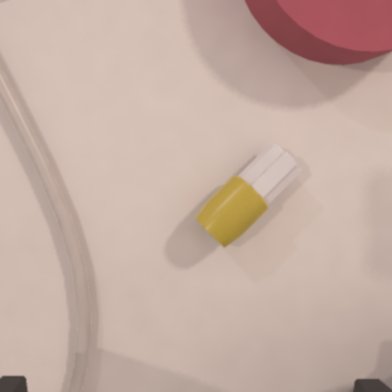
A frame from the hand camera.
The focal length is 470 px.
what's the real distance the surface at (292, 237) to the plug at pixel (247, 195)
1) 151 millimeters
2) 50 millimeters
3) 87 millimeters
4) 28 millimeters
4
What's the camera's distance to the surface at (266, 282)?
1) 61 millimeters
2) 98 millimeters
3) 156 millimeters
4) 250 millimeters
3
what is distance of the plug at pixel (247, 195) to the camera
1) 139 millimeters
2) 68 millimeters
1
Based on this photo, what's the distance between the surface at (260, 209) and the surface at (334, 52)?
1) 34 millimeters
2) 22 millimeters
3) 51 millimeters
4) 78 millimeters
3
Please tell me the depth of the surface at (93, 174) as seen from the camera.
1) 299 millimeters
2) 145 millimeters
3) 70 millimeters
2
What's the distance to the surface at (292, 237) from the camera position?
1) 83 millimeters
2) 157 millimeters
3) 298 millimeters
2
